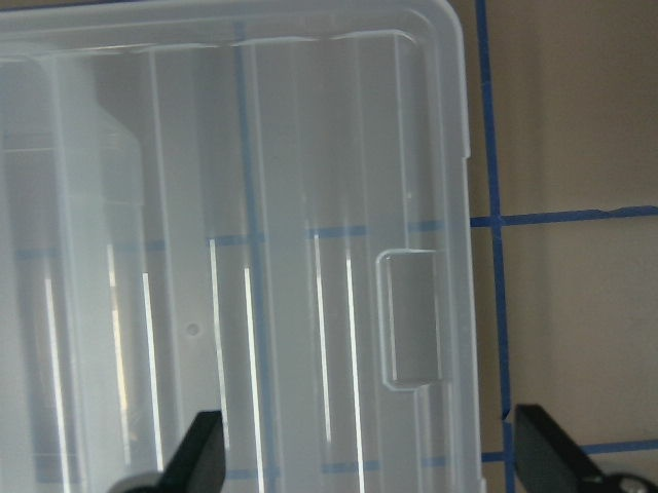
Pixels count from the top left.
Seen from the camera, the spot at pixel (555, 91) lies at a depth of 47.1 cm.
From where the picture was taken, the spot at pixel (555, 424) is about 12.8 cm away.
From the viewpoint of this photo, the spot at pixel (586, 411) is 48.7 cm away.
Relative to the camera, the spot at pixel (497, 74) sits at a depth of 47.0 cm.
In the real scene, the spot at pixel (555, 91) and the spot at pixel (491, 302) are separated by 21.8 cm, point to point.
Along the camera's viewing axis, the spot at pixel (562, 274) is 48.0 cm out.
